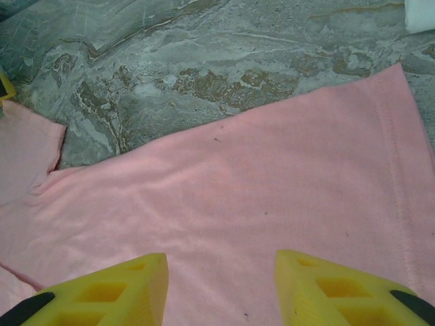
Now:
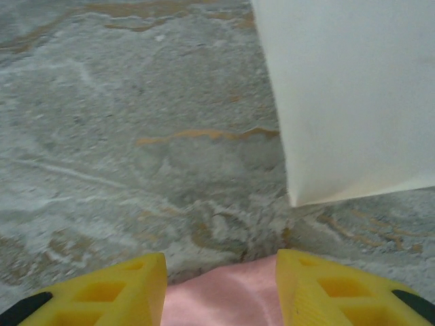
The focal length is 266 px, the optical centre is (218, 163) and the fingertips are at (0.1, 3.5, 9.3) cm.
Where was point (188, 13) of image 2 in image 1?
out of view
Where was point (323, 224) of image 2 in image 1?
[427, 55]
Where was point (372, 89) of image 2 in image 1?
out of view
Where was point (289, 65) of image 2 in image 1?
out of view
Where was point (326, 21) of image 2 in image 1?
out of view
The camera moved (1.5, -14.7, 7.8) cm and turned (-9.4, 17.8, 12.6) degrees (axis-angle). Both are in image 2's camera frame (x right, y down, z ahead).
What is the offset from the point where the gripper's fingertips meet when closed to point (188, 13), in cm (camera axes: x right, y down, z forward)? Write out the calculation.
Same point in image 1: out of view, so can't triangulate
Depth ≈ 11.0 cm
Right of the camera = (x - centre x) * depth / focal length = (188 - 218) * 11.0 / 266 = -1.2 cm
Down from the camera = (y - centre y) * depth / focal length = (13 - 163) * 11.0 / 266 = -6.2 cm
From the fingertips = (right, down, depth) - fingertips = (-1.2, -6.2, 11.0) - (0.1, 3.5, 9.3) = (-1.3, -9.7, 1.7) cm
Between the fingers? no
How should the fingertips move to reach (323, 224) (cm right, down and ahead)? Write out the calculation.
Same point in image 1: (427, 55)
Lens distortion: small
Without the rotation = (427, 55) rotated by (9.4, -17.8, -12.6) degrees = (300, -10)
Parallax in y = -10 - 224 = -234 px
Pixels from centre = -10 - 163 = -173 px
Depth = (focal length * move down - pixels from centre * move ahead) / parallax = (266 * (-14.7) - (-173) * 7.8) / (-234) = (-3910.2 - (-1349.4)) / (-234) = -2560.8 / (-234) = 10.9 cm
Right of the camera = (x - centre x) * depth / focal length = (323 - 218) * 10.9 / 266 = 4.3 cm
Down from the camera = (y - centre y) * depth / focal length = (224 - 163) * 10.9 / 266 = 2.5 cm
From the fingertips = (right, down, depth) - fingertips = (4.3, 2.5, 10.9) - (0.1, 3.5, 9.3) = (4.2, -1.0, 1.6) cm
Between the fingers? no
